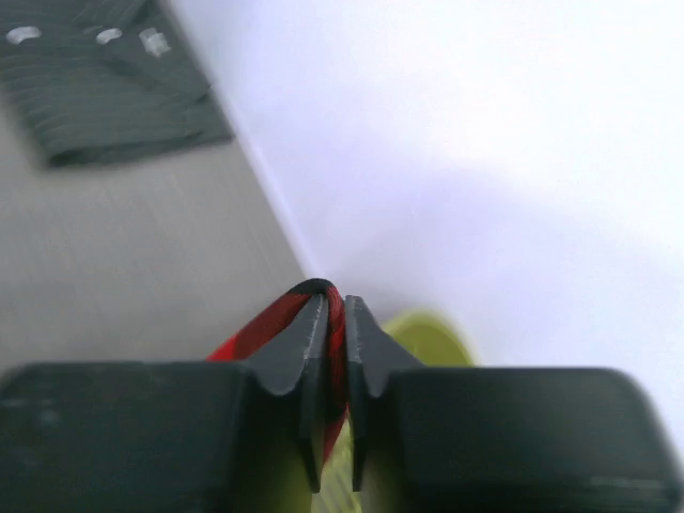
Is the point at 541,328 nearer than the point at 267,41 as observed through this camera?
Yes

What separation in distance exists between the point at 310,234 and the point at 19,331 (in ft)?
1.062

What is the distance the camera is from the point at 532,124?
342mm

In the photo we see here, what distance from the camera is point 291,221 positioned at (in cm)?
57.1

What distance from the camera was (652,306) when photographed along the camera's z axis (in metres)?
0.325

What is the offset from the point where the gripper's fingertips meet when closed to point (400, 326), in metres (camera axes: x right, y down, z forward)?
(0.058, 0.050, 0.257)

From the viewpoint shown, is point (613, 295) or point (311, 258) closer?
point (613, 295)

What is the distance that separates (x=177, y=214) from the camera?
18.58 inches

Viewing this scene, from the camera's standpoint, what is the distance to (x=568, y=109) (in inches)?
12.70

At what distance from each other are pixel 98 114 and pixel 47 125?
50mm

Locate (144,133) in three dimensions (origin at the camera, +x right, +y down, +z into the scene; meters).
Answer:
(-0.217, -0.134, 0.453)

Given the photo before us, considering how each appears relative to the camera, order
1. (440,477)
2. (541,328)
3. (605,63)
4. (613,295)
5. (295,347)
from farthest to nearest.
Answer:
(541,328), (613,295), (605,63), (295,347), (440,477)

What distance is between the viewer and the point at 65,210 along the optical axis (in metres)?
0.402

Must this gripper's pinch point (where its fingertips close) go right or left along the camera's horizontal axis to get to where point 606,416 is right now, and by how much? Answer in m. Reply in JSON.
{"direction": "right", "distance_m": 0.023}

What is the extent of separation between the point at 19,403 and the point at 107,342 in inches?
16.06

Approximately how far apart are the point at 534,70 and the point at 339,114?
0.687 ft

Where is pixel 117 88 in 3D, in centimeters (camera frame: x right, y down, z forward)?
(-24.6, -18.2, 45.0)

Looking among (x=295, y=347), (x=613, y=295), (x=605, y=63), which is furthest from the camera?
(x=613, y=295)

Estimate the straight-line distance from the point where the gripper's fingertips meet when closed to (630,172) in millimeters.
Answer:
281

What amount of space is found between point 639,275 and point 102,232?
1.589 ft

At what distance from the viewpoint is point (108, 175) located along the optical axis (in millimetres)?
438

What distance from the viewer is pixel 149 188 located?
1.515 ft

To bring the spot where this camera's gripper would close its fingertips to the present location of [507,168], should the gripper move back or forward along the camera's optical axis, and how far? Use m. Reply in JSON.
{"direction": "forward", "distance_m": 0.217}

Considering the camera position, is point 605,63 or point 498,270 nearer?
point 605,63

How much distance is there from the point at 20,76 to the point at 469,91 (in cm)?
41.9

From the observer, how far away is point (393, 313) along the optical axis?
50.6 centimetres

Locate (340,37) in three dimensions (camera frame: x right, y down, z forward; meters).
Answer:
(-0.003, -0.229, 0.436)
